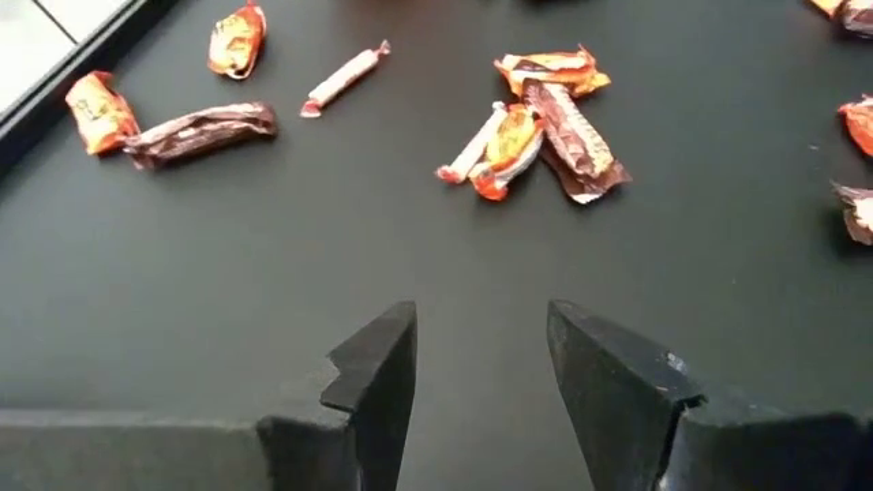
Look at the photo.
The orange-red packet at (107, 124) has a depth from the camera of 31.0cm.
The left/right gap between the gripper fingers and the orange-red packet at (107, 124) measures 24.7cm left.
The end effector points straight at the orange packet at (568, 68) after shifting 8.0cm right and 6.9cm up.
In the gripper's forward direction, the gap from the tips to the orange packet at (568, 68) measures 24.3cm.
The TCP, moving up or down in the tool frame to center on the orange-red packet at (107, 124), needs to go 3.3cm up.
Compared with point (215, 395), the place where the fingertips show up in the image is higher.
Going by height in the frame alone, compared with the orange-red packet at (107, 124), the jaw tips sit lower.
